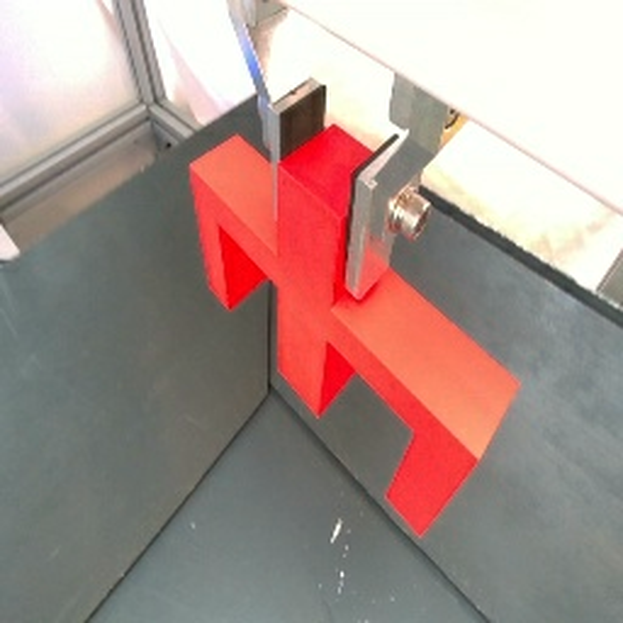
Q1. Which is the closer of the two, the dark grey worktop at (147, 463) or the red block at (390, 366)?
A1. The red block

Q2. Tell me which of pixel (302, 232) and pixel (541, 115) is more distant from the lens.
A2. Pixel (302, 232)

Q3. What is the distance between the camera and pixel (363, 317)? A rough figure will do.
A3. 148 mm

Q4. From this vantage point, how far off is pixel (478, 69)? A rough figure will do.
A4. 70 mm

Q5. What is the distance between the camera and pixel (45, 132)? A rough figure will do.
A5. 642 mm

